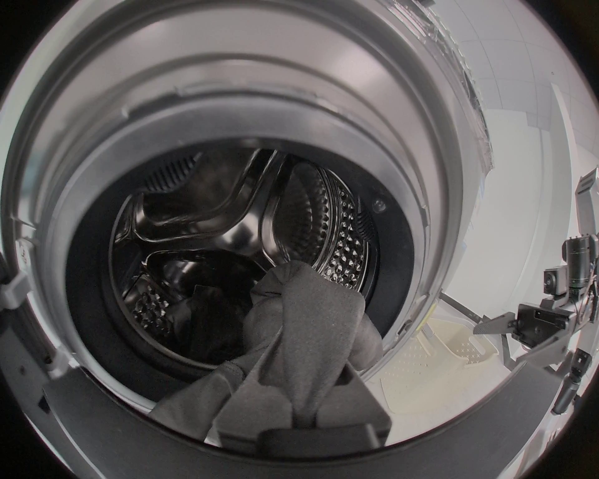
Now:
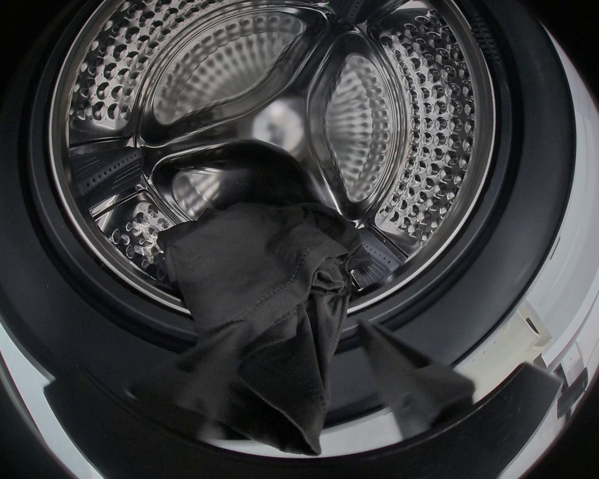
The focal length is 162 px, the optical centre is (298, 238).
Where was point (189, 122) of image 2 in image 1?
[174, 227]
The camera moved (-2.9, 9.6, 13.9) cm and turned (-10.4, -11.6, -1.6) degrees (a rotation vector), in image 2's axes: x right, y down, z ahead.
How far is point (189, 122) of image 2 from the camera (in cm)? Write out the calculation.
Same point in image 1: (174, 227)
Lens distortion: too large to triangulate
Depth by eye ≈ 18.9 cm
